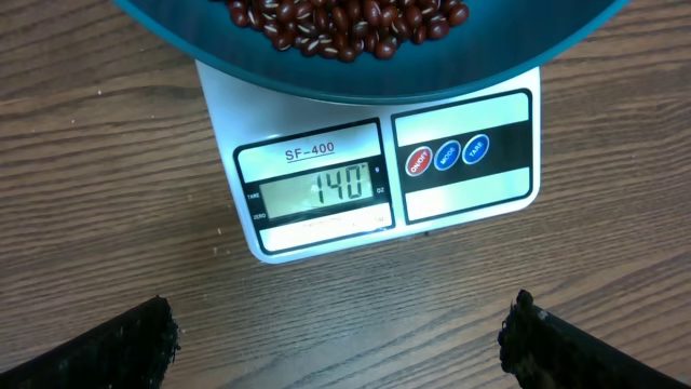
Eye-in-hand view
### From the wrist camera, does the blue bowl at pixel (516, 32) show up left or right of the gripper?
right

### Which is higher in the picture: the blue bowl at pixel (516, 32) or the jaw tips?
the blue bowl at pixel (516, 32)

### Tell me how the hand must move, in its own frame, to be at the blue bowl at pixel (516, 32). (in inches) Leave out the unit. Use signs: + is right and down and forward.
(2, -3, 2)

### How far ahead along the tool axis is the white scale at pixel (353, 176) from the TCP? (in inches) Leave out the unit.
3

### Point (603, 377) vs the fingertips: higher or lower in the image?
lower

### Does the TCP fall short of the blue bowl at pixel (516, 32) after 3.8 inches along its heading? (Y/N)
N

